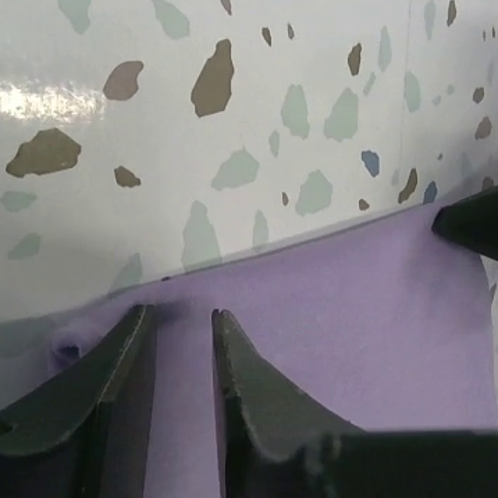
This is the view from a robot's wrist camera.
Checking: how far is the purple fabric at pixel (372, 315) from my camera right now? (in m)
0.224 meters
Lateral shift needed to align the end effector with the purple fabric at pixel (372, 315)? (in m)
0.075 meters right
